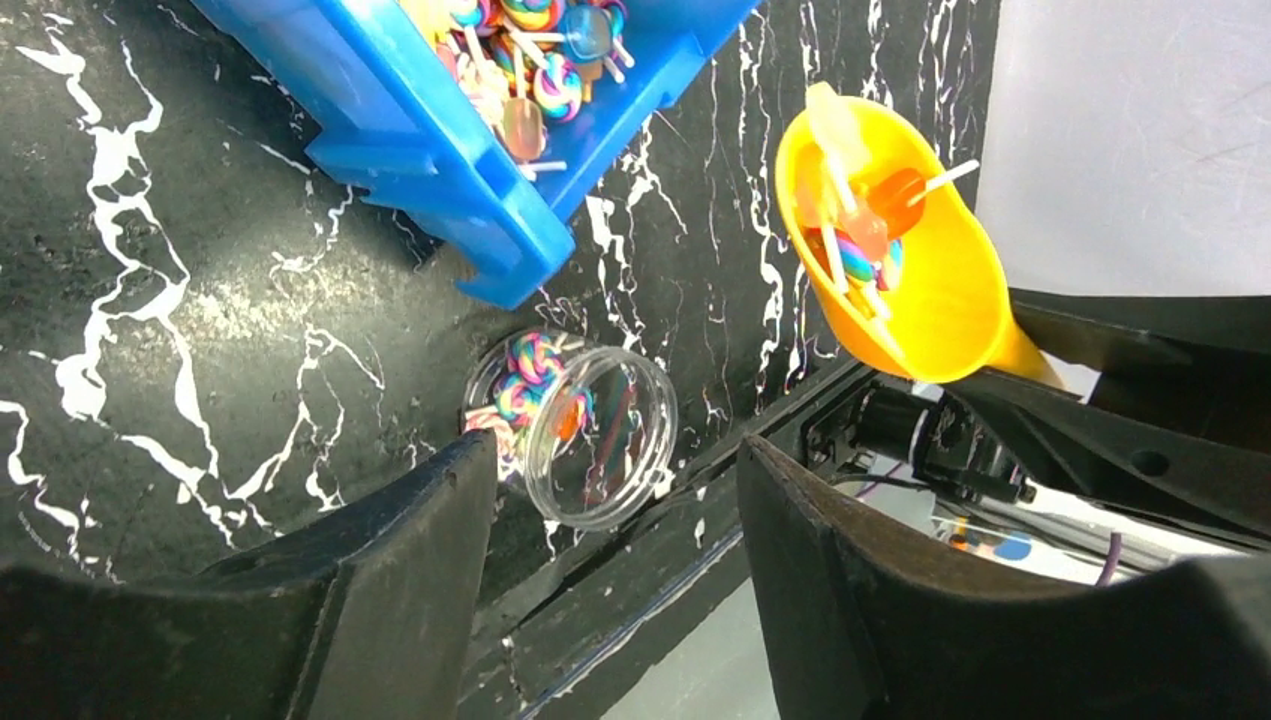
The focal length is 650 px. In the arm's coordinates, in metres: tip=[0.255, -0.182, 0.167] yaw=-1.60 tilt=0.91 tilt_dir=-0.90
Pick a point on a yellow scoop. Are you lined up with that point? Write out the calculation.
Yellow scoop: pixel (955, 330)
Spot straight below the gripper: (340, 316)
Error right in the picture ≈ 0.144 m
Error up in the picture ≈ 0.003 m
Picture right, in the arm's axes = (cos(yaw), sin(yaw)) = (cos(-1.60), sin(-1.60)) = (-0.029, -1.000)
Picture up, in the arm's axes = (-sin(yaw), cos(yaw)) = (1.000, -0.029)
Move = error right × picture right + error up × picture up = 0.144 × (-0.029, -1.000) + 0.003 × (1.000, -0.029) = (-0.001, -0.144) m
Goal = tip + move = (0.255, -0.182) + (-0.001, -0.144) = (0.254, -0.326) m
Length of the move = √((-0.001)² + (-0.144)²) = 0.144 m
Lined up (within 0.02 m)? 0.144 ≥ 0.02, so no
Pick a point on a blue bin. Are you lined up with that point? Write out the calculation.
Blue bin: pixel (408, 146)
Spot straight below the gripper: (340, 316)
Error right in the picture ≈ -0.012 m (measured parallel to the ground, though from here the point appears right of the landing spot)
Error up in the picture ≈ 0.065 m
Picture right, in the arm's axes = (cos(yaw), sin(yaw)) = (cos(-1.60), sin(-1.60)) = (-0.029, -1.000)
Picture up, in the arm's axes = (-sin(yaw), cos(yaw)) = (1.000, -0.029)
Move = error right × picture right + error up × picture up = -0.012 × (-0.029, -1.000) + 0.065 × (1.000, -0.029) = (0.065, 0.010) m
Goal = tip + move = (0.255, -0.182) + (0.065, 0.010) = (0.320, -0.172) m
Length of the move = √(0.065² + 0.010²) = 0.066 m
Lined up (within 0.02 m)? 0.066 ≥ 0.02, so no
